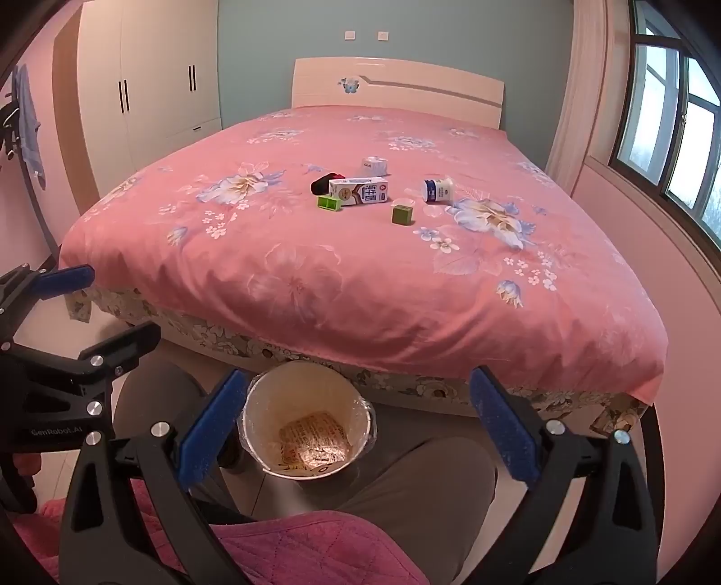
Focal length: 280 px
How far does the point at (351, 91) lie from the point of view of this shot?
~185 cm.

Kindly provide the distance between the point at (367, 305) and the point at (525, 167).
~116 cm.

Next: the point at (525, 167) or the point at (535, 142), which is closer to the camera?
The point at (525, 167).

